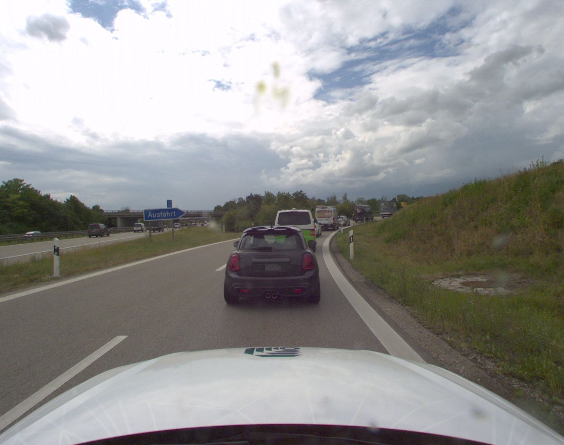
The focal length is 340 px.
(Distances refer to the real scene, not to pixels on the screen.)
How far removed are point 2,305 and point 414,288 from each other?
26.8 ft

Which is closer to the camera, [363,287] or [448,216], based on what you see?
[363,287]

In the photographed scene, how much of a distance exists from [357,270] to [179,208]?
21240 millimetres

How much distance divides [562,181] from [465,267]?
16.7 ft

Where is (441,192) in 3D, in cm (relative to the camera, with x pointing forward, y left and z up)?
(2440, -1117, 208)

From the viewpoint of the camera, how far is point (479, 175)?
17621mm

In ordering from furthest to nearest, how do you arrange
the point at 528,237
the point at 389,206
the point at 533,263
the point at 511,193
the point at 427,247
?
the point at 389,206 → the point at 427,247 → the point at 511,193 → the point at 528,237 → the point at 533,263

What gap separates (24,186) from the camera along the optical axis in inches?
2734

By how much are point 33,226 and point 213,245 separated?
69.0 m

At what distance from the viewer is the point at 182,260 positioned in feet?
42.1

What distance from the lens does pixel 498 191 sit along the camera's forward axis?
14.4m

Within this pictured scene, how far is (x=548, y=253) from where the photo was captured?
8.32 metres

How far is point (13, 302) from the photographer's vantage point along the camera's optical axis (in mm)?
6307

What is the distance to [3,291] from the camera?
7.23 meters

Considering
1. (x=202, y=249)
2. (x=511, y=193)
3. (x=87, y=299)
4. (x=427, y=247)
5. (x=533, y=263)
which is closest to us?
(x=87, y=299)

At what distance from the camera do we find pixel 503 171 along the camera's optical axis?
15371 mm

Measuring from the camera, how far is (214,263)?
39.5 feet

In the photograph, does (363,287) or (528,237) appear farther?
(528,237)

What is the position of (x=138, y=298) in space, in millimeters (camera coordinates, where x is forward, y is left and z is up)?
(6732, 2913, -1517)

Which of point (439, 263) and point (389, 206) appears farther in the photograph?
point (389, 206)

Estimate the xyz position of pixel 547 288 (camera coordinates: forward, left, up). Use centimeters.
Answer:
(656, -493, -120)

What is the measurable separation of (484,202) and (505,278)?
24.3 ft

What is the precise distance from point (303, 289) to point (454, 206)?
577 inches
